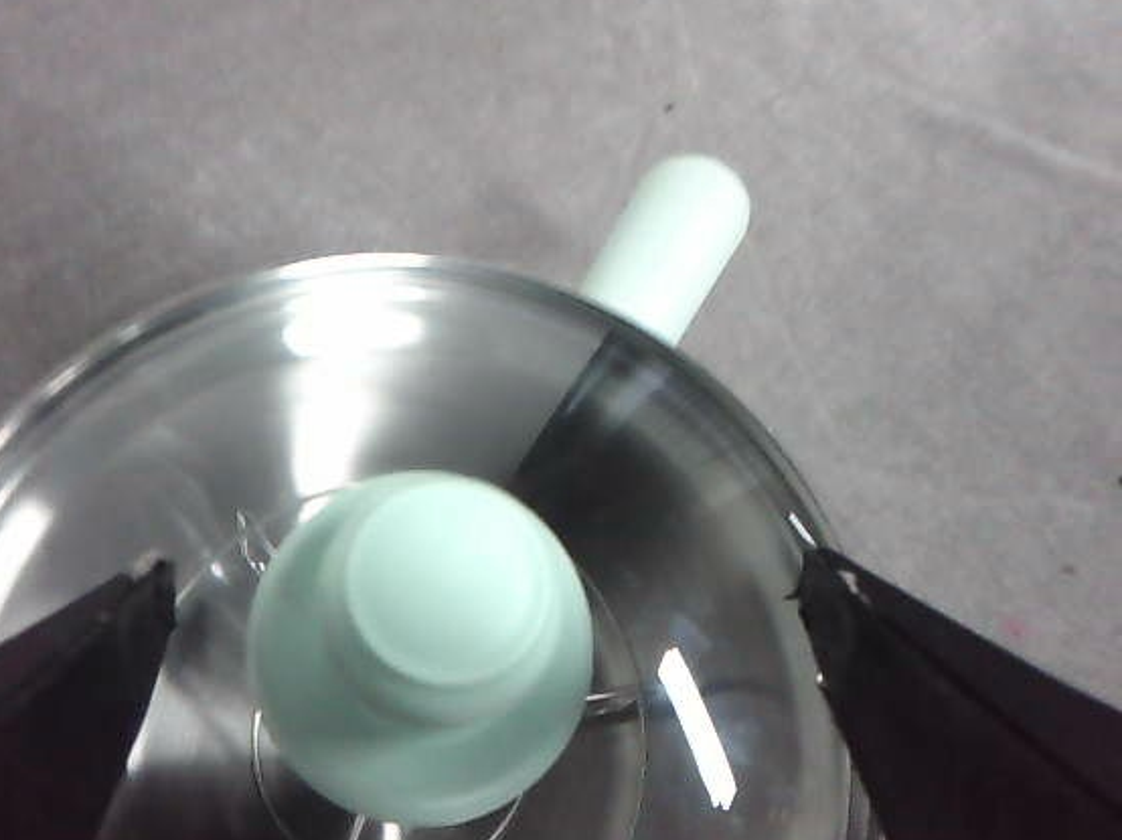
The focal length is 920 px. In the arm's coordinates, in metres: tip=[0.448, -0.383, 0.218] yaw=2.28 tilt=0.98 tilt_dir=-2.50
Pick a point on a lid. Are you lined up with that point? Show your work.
Lid: pixel (205, 430)
Going straight down, the gripper lands at: (496, 582)
Error right in the image ≈ -0.052 m
Error up in the image ≈ 0.044 m
Image right, in the arm's axes = (cos(yaw), sin(yaw)) = (cos(2.28), sin(2.28)) = (-0.651, 0.759)
Image up, in the arm's axes = (-sin(yaw), cos(yaw)) = (-0.759, -0.651)
Move = error right × image right + error up × image up = -0.052 × (-0.651, 0.759) + 0.044 × (-0.759, -0.651) = (0.000, -0.068) m
New position = tip + move = (0.448, -0.383) + (0.000, -0.068) = (0.448, -0.451) m
Distance to move = √(0.000² + (-0.068)²) = 0.068 m
Lined up (within 0.02 m)? 0.068 ≥ 0.02, so no
